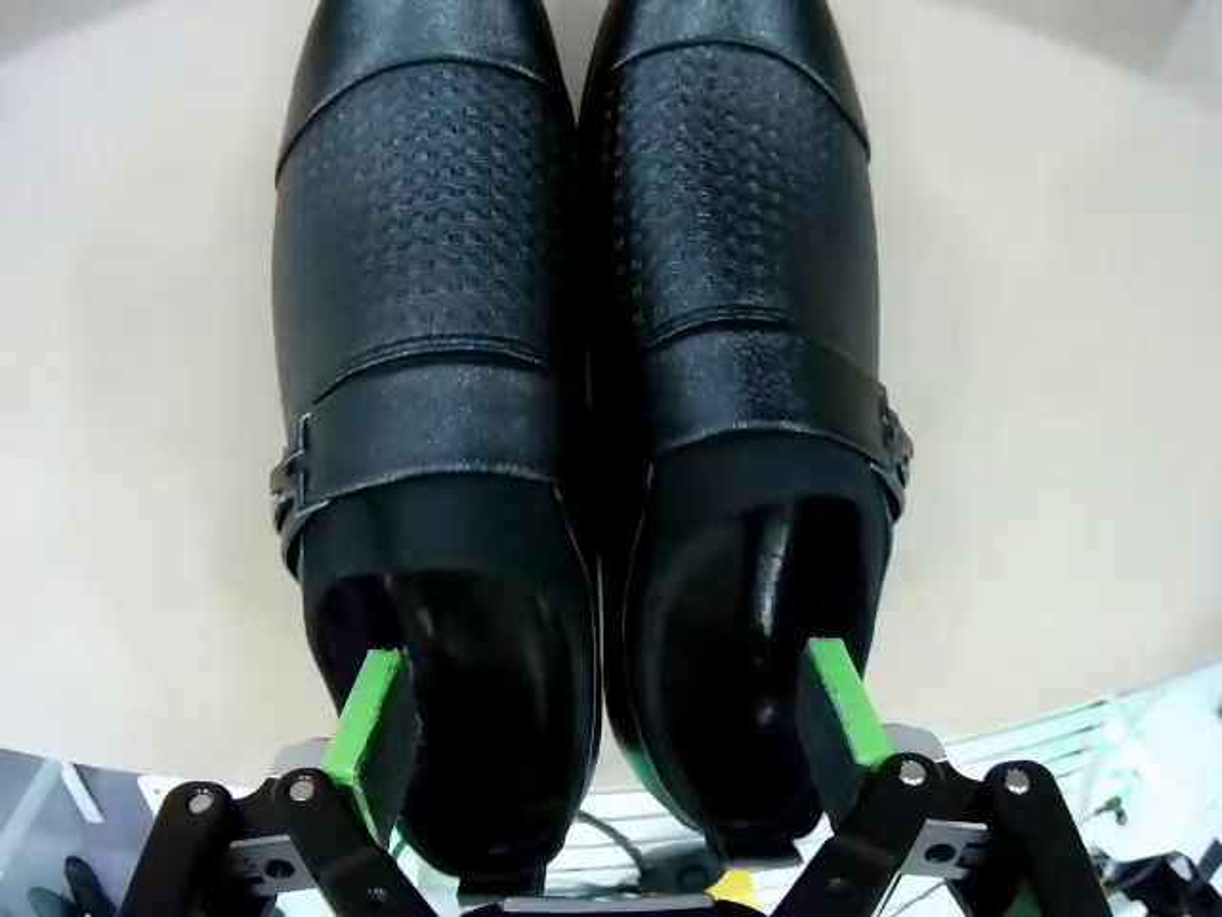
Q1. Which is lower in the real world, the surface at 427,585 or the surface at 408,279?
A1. the surface at 408,279

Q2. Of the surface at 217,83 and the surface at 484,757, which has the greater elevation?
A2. the surface at 484,757

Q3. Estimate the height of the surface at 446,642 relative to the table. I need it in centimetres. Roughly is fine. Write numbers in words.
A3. ten centimetres

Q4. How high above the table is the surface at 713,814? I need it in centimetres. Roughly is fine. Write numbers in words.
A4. ten centimetres

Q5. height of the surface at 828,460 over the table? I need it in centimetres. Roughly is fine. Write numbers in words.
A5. ten centimetres

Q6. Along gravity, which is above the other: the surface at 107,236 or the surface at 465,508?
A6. the surface at 465,508

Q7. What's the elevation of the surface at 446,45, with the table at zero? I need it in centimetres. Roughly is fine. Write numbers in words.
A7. four centimetres

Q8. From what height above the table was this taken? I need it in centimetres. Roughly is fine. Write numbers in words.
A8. twenty-one centimetres

